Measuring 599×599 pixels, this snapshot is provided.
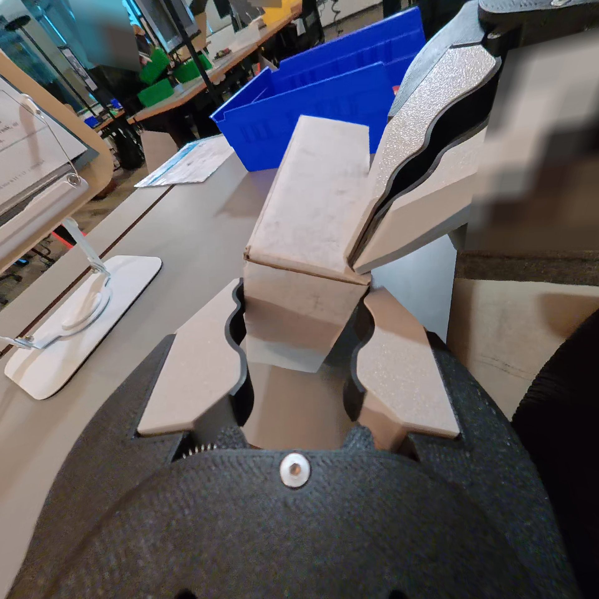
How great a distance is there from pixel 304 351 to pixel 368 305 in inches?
2.14

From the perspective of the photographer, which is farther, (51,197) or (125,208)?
(125,208)

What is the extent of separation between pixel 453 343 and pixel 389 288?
0.322 ft

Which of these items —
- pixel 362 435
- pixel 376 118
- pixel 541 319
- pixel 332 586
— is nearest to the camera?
pixel 332 586

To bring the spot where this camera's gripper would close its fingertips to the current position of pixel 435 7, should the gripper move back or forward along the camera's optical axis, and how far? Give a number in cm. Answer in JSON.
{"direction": "forward", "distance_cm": 115.2}

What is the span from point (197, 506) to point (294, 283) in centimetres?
7.8

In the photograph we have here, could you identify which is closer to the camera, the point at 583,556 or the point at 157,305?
the point at 583,556

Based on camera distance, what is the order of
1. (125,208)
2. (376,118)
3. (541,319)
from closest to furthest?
(541,319), (376,118), (125,208)

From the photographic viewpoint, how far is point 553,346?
0.726ft

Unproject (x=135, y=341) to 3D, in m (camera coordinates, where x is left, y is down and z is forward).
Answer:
(0.195, 0.050, 0.300)

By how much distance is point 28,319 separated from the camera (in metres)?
0.430

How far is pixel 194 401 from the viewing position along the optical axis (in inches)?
2.65

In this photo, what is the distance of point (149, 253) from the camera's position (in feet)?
1.391

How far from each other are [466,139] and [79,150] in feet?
1.263

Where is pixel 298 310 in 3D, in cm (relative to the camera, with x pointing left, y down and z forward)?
(0.1, 0.5, 11.9)

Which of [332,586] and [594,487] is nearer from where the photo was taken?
[332,586]

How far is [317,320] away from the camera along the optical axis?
122 mm

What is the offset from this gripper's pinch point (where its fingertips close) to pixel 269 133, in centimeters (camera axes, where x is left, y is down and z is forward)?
(4.7, -24.7, 24.2)

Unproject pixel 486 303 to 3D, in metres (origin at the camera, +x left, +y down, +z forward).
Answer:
(-0.198, 0.004, 0.267)

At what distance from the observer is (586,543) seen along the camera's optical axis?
4.91 inches

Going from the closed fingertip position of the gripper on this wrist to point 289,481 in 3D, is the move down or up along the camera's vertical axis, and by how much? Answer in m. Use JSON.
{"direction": "down", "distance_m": 0.051}

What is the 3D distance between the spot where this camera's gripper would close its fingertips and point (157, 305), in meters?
0.256

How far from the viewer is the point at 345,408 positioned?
0.082 m

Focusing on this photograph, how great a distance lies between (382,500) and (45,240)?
438.8 cm

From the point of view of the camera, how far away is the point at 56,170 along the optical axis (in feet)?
0.882

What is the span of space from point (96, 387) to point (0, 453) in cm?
11.4

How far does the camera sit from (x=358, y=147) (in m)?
0.149
